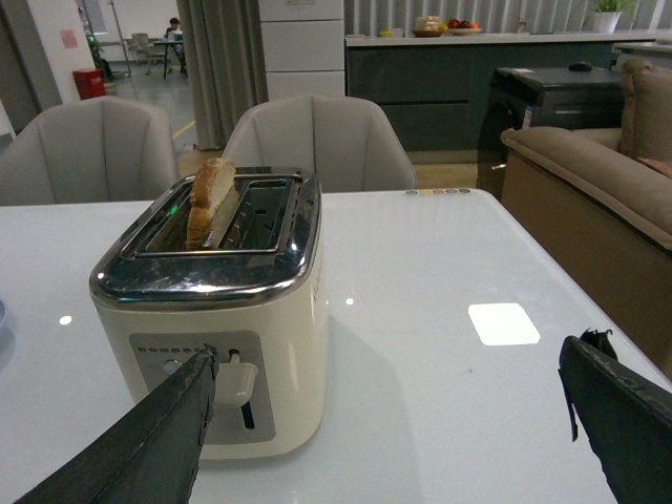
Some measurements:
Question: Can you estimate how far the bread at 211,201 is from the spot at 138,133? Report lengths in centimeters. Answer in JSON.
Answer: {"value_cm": 82.8}

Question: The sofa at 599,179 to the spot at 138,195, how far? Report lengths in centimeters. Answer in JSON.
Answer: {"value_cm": 129.5}

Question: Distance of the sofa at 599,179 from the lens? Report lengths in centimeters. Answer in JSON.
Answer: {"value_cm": 123.2}

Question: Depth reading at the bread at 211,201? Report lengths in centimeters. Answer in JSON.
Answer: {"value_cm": 33.6}

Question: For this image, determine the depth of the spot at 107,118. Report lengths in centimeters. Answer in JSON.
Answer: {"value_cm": 103.3}

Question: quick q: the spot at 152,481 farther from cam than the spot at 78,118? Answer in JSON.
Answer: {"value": false}

